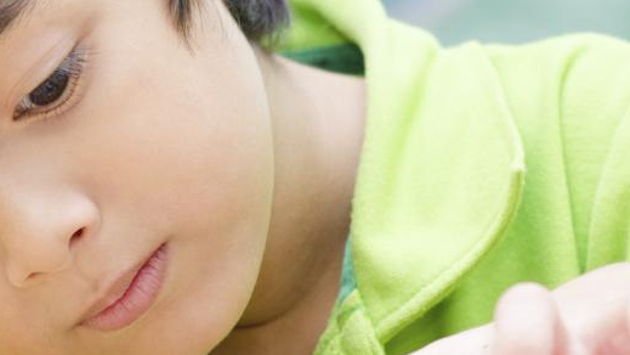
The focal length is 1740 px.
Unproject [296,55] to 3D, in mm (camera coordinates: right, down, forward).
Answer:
(-11, -76, 1088)

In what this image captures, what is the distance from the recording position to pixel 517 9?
11.0 ft

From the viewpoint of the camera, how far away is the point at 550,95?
94 cm

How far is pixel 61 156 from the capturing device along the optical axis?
2.38ft

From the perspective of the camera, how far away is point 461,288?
902mm

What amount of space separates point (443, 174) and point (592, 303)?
36 cm

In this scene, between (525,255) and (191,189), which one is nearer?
(191,189)

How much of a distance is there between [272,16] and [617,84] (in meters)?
0.21

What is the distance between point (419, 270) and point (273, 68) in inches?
6.5

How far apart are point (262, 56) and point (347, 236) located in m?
0.11

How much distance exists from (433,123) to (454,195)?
2.2 inches

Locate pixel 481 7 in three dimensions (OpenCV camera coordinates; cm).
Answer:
(32, -33, 338)

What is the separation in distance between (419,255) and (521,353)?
349 millimetres

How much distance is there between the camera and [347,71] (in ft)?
3.59

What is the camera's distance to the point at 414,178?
2.99ft

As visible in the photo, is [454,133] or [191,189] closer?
[191,189]

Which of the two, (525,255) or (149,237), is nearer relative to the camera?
(149,237)

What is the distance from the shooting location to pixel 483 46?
1.05 m

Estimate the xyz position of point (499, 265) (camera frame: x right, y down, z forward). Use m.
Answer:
(0.10, 0.05, 0.91)

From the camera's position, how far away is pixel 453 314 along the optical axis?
0.90 m

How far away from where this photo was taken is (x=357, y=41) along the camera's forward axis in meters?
1.05
